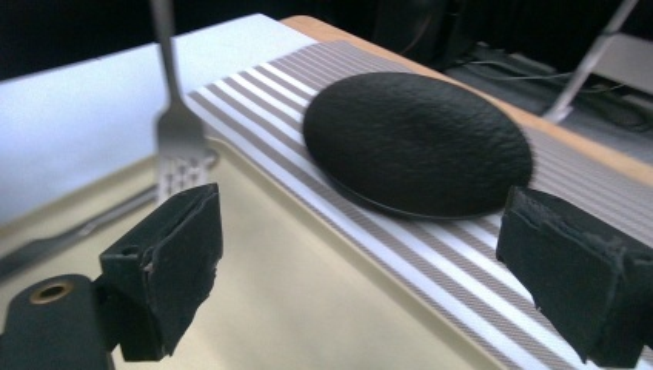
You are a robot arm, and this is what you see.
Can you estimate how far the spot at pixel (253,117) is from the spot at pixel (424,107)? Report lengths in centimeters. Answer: 17.9 cm
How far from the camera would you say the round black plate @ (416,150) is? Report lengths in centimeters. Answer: 30.9 cm
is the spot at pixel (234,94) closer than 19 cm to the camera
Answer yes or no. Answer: no
